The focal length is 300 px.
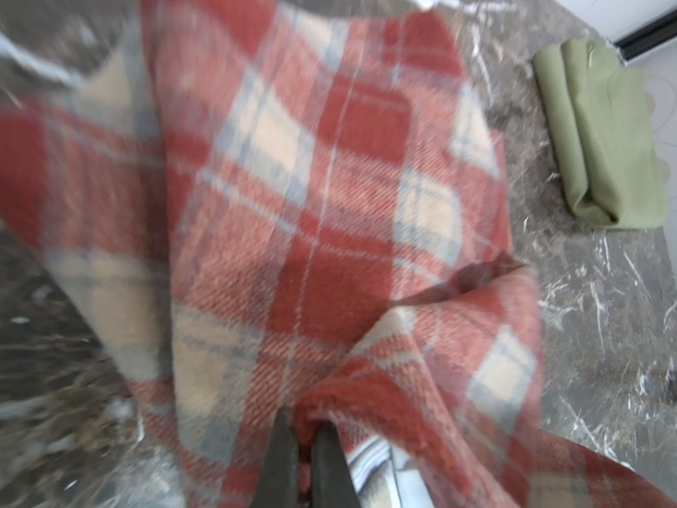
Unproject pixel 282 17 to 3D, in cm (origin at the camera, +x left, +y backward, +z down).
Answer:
(2.8, -14.1, -10.6)

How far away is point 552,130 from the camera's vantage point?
1.118 ft

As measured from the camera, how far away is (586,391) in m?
0.314

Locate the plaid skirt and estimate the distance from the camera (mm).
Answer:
(294,195), 126 mm

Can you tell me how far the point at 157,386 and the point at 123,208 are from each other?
0.062m

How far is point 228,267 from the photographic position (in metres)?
0.104

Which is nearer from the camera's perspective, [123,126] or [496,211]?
[123,126]

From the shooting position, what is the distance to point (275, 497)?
0.061m

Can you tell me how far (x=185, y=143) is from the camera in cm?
9.7

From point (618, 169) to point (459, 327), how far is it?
331 millimetres

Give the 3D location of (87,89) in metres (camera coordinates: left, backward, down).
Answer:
(0.099, -0.107, -0.061)

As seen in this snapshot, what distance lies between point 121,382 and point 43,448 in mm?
28

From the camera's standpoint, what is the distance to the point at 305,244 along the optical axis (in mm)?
125

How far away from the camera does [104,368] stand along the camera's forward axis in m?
0.102

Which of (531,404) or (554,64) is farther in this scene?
(554,64)

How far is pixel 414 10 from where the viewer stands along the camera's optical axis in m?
0.241

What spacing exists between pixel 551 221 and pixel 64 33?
0.385 m

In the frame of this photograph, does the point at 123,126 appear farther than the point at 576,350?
No
